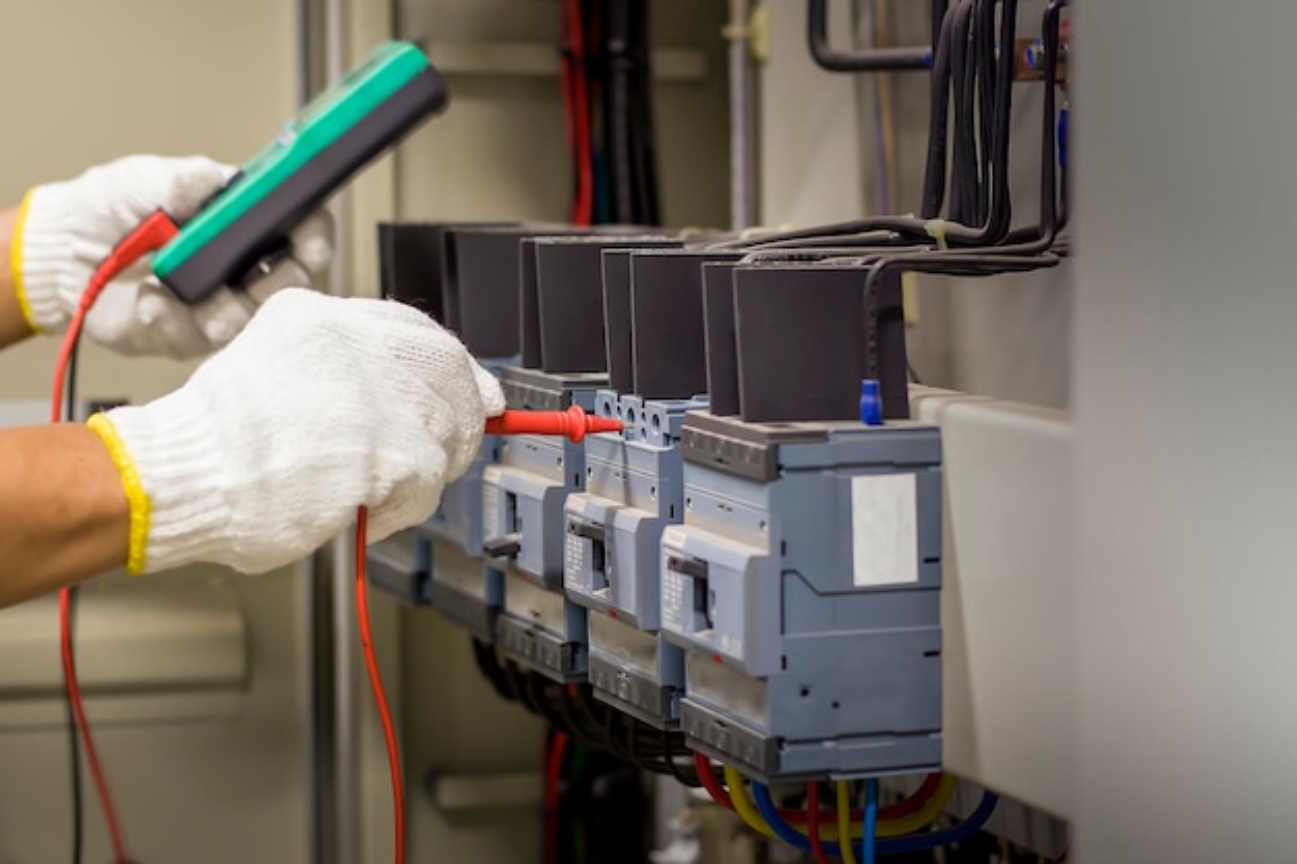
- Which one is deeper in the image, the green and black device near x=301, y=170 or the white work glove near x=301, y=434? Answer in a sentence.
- Looking at the white work glove near x=301, y=434 and the green and black device near x=301, y=170, the one further back is the green and black device.
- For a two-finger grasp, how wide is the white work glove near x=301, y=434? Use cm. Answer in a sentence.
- Edge to edge, the white work glove near x=301, y=434 spans 8.9 centimeters.
